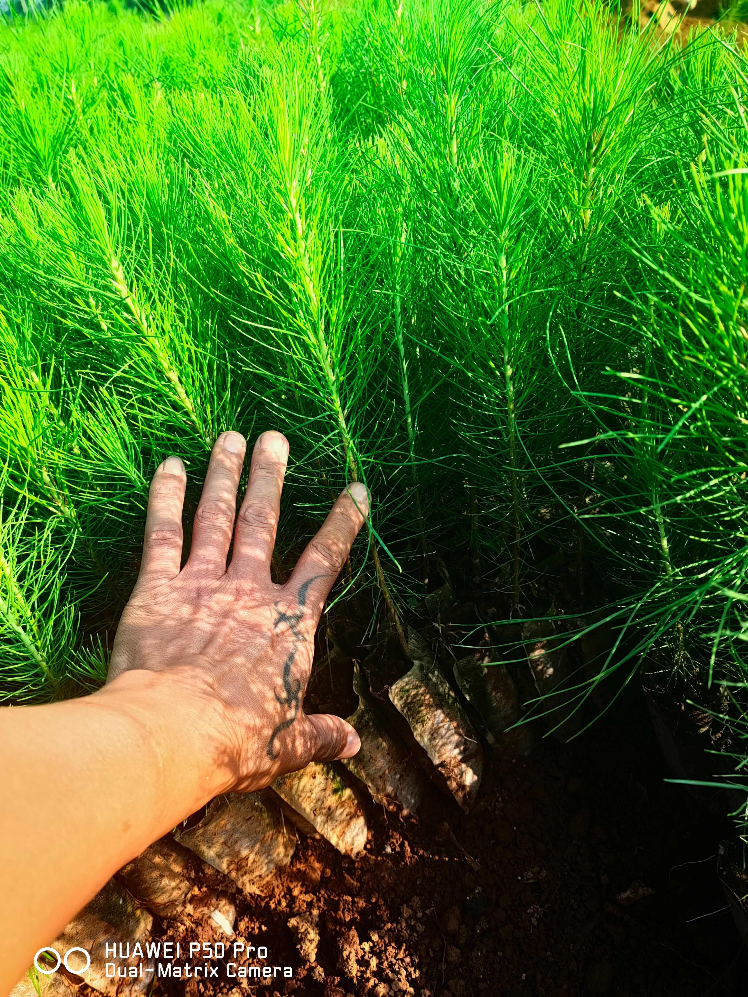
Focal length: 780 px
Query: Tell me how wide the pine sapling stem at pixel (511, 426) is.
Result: 3 millimetres
